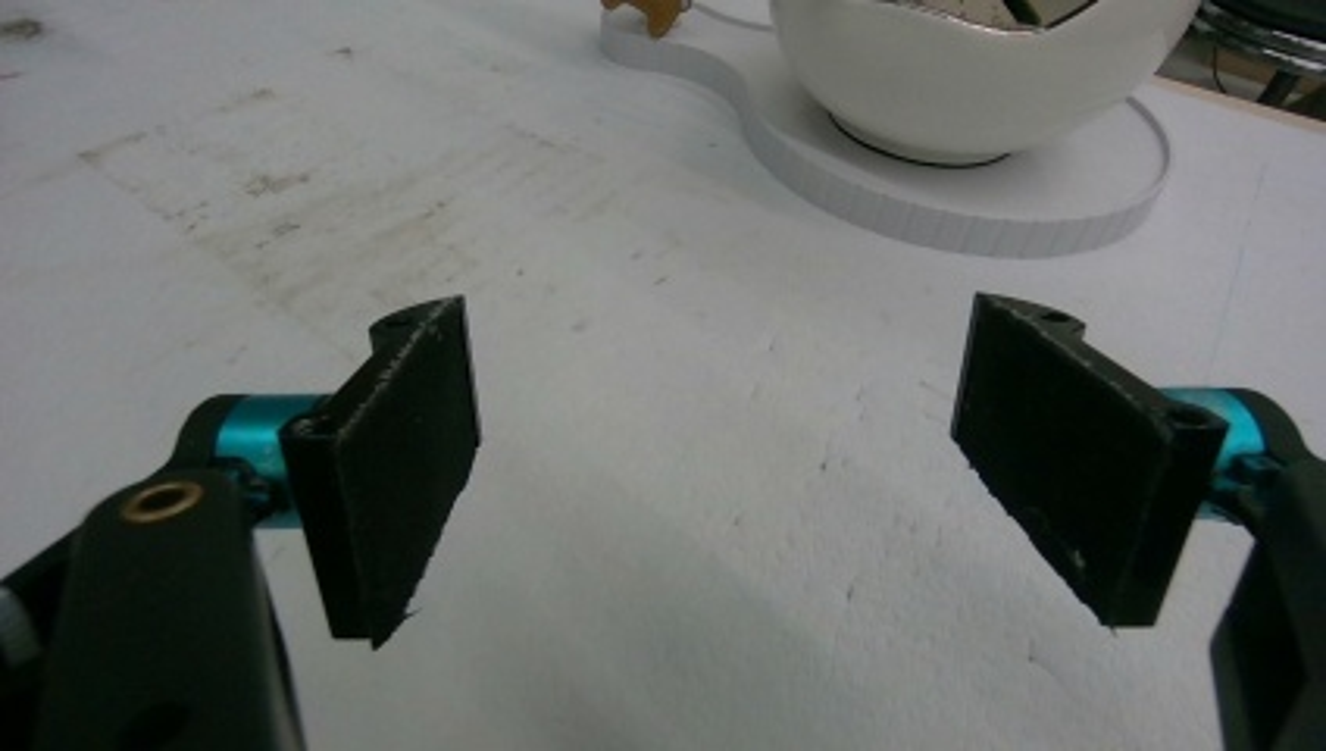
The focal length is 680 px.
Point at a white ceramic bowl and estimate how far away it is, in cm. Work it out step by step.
Position in the image: (955, 92)
Opposite edges: (802, 82), (1139, 82)
Span in pixels = 1139 − 802 = 337 px
Real span ≈ 10.4 cm
Depth = focal length × real span ÷ span in pixels = 680 × 10.4 ÷ 337 = 21.0 cm
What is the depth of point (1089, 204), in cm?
23.4
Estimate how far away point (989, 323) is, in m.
0.101
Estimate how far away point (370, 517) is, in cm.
7.6
